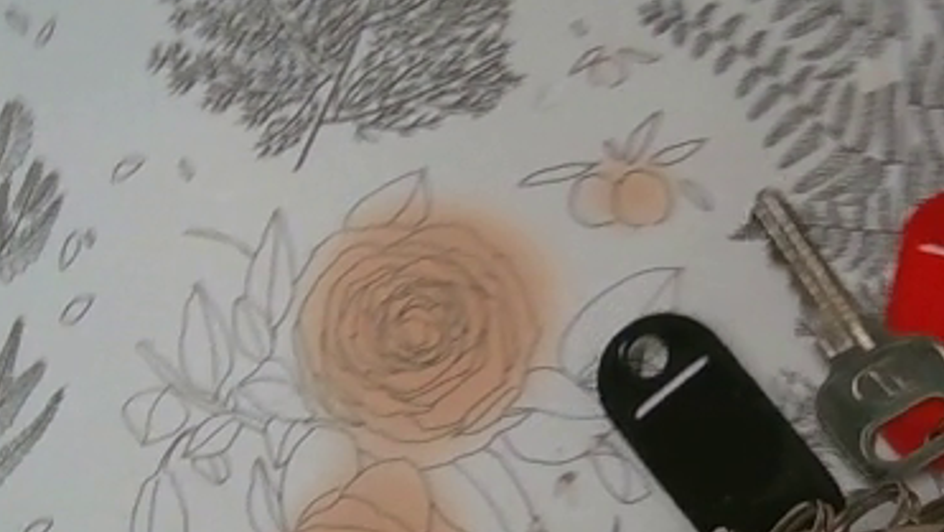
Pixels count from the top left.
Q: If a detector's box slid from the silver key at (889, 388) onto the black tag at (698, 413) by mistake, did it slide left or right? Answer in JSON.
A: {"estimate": "left"}
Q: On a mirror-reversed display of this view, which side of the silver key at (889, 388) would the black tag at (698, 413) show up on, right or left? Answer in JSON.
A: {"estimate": "right"}
